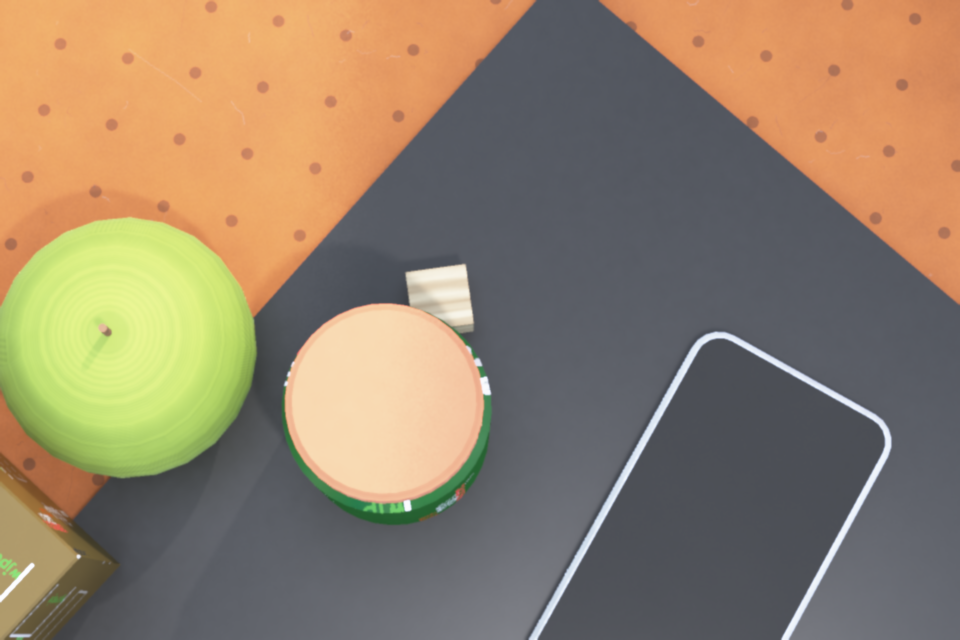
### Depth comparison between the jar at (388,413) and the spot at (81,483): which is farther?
the spot at (81,483)

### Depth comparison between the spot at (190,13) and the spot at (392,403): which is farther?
the spot at (190,13)

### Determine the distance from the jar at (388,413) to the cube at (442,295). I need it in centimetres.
9.3 centimetres

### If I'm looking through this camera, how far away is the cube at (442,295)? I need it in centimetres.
73.7 centimetres

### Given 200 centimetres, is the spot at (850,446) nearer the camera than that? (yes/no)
yes

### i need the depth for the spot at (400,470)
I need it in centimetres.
65.0 centimetres

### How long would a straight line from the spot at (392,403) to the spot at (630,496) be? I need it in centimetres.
11.8 centimetres

